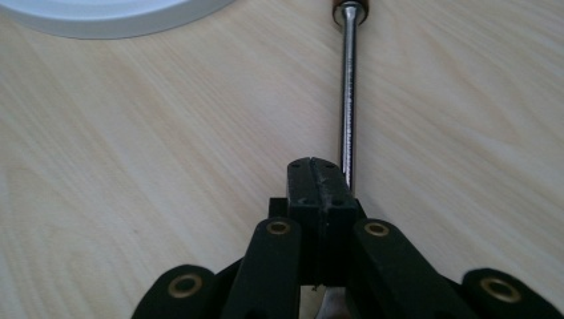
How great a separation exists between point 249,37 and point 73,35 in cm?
9.1

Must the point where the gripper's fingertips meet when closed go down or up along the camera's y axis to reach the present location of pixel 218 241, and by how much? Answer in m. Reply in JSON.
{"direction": "down", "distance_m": 0.026}

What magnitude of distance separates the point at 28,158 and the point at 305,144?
0.124 m

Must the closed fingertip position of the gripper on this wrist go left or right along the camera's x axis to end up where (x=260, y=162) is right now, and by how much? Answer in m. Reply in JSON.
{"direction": "left", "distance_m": 0.018}

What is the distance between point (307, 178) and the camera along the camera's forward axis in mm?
86

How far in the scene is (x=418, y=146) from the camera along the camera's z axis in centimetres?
12.5

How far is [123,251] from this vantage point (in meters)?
0.113

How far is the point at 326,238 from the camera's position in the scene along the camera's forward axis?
0.242 ft

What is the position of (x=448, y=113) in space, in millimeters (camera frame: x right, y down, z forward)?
(76, -21, 130)

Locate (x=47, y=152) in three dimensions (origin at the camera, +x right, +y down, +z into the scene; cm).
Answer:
(-10.6, -0.3, 12.9)

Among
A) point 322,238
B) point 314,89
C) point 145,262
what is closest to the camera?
point 322,238

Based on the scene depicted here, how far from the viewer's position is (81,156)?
12.8 centimetres

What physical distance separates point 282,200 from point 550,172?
0.116 metres

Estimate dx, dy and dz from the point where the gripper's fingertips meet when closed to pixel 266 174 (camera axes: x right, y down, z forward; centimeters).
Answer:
(-1.5, 0.0, 1.0)

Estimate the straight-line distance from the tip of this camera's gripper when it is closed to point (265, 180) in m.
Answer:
0.018

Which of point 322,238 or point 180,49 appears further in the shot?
point 180,49

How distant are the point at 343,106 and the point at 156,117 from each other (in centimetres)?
8.6

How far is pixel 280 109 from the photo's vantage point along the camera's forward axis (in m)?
0.133

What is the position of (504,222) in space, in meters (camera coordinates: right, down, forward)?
(0.088, 0.025, 0.113)

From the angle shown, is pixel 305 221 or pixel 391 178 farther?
pixel 391 178

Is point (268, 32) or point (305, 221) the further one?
point (268, 32)

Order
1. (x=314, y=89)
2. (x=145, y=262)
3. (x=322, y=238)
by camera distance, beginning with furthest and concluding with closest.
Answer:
(x=314, y=89), (x=145, y=262), (x=322, y=238)

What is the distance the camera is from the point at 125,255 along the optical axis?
0.113 metres

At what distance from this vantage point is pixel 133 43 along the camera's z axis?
15.0 cm

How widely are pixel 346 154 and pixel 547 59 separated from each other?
11.4 centimetres

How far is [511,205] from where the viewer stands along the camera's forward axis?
11.5 centimetres

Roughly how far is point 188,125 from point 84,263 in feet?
0.226
